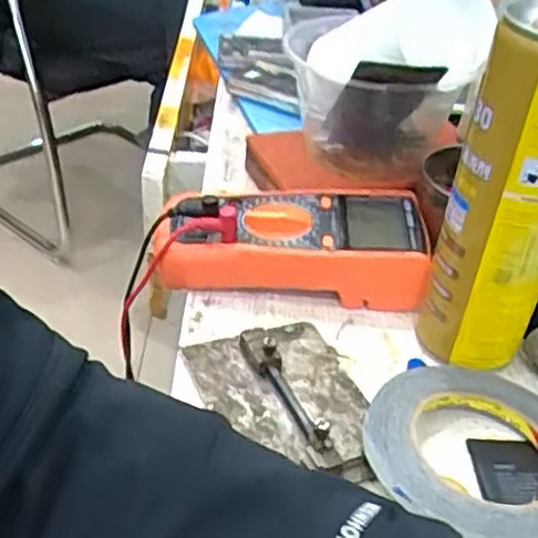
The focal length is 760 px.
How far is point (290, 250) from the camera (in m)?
0.491
